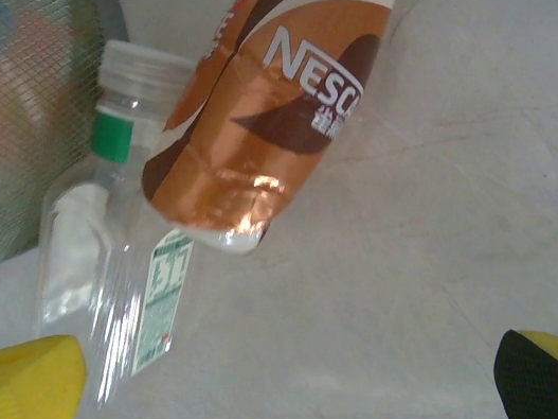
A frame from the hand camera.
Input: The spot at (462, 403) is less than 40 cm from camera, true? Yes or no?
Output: yes
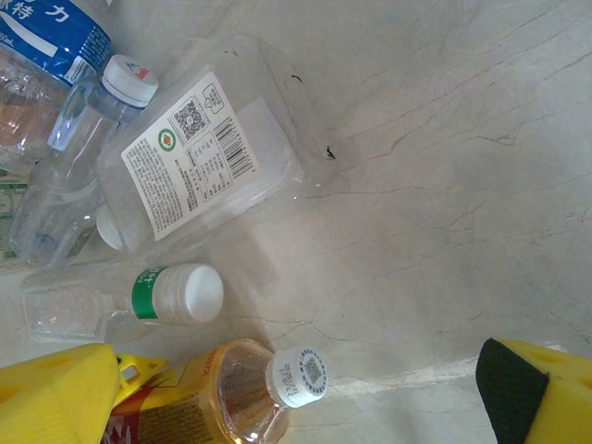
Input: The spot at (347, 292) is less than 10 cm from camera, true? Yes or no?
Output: no
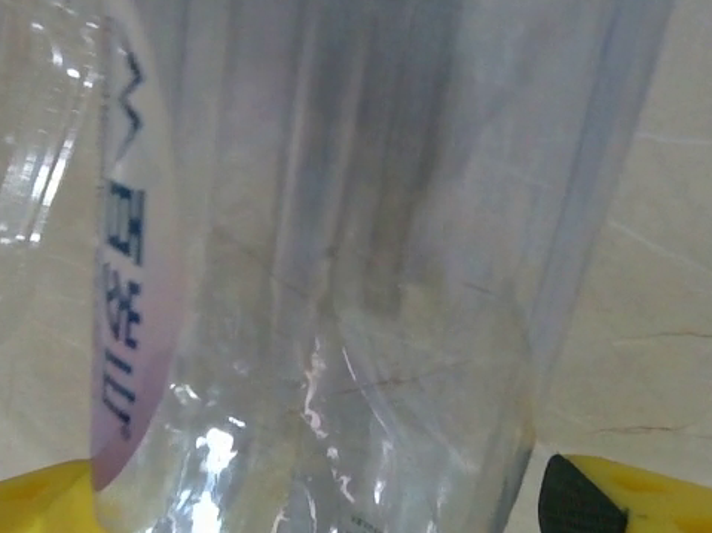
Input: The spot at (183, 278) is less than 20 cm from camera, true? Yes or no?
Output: yes
